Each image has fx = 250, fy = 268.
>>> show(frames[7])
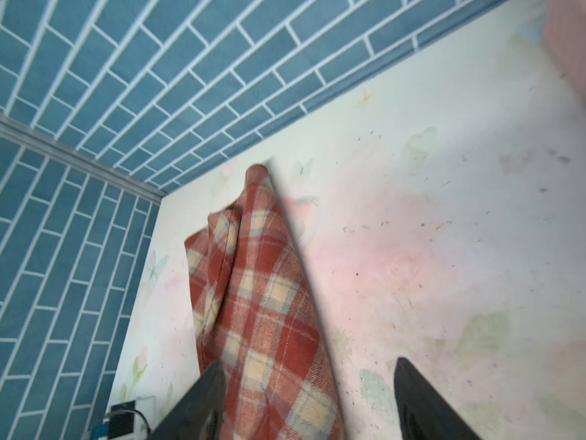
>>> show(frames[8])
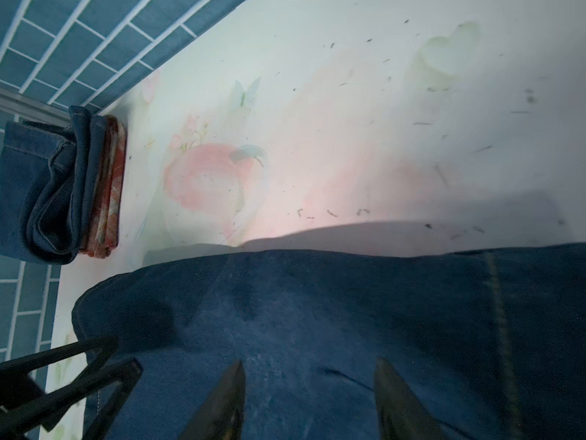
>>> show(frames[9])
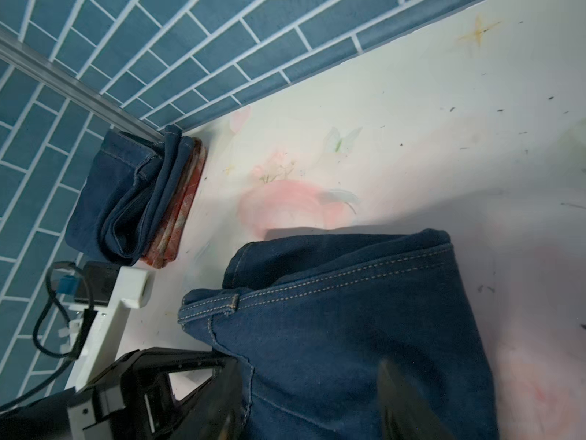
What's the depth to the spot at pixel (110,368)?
19.6 centimeters
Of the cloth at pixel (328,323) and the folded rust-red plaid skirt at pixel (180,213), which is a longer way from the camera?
the folded rust-red plaid skirt
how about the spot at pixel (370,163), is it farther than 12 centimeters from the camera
yes
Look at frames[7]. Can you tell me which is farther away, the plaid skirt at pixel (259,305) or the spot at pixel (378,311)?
the plaid skirt at pixel (259,305)
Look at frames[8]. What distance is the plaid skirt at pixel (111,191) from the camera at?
41.2 centimeters
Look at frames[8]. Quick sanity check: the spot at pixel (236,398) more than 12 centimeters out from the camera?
no
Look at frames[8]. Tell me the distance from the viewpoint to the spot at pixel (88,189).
38.9 centimeters
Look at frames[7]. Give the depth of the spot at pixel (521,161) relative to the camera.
24.4 centimeters
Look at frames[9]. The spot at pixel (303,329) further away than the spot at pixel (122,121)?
no
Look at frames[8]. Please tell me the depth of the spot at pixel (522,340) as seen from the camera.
9.5 centimeters
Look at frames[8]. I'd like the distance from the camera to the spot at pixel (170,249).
31.8 centimeters
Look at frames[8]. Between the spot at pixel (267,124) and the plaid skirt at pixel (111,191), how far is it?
31.2 centimeters
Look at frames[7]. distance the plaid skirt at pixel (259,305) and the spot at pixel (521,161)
34.1 centimeters
